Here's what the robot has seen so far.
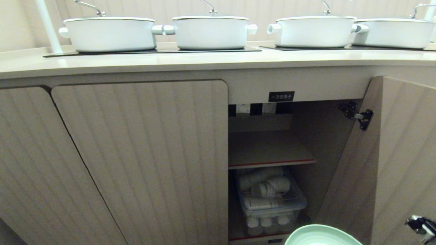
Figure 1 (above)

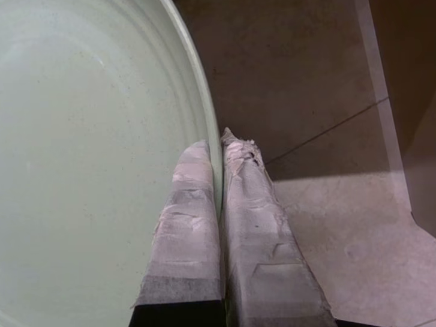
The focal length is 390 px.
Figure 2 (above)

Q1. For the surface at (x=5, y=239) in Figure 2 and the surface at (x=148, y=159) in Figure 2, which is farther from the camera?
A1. The surface at (x=5, y=239) in Figure 2.

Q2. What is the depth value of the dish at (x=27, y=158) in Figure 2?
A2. Roughly 18.0 centimeters.

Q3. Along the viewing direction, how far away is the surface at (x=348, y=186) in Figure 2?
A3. Roughly 63.9 centimeters.

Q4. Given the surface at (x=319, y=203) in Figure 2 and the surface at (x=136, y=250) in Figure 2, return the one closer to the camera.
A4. The surface at (x=136, y=250) in Figure 2.

